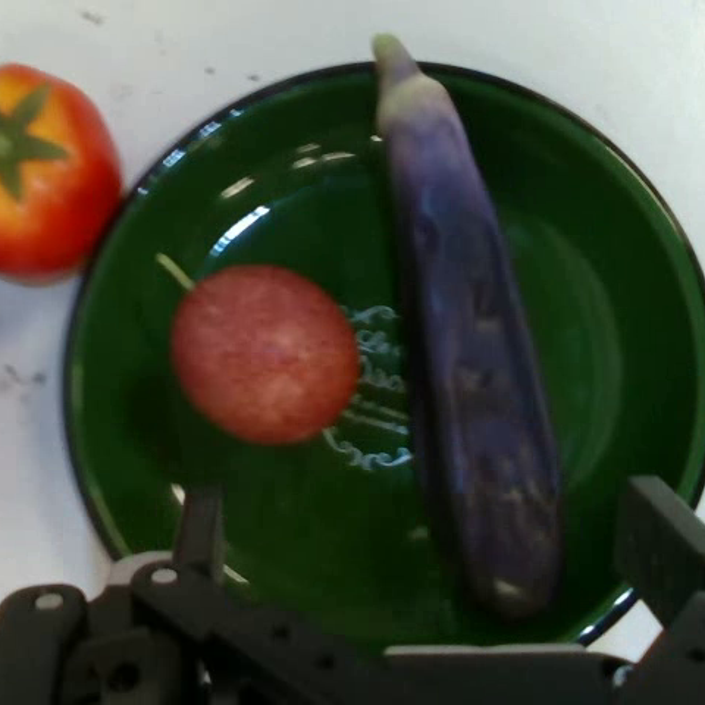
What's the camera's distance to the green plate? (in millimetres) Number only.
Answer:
330
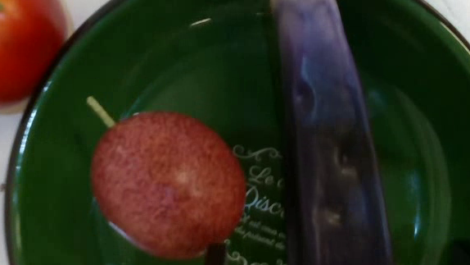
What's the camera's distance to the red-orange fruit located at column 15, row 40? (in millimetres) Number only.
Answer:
205
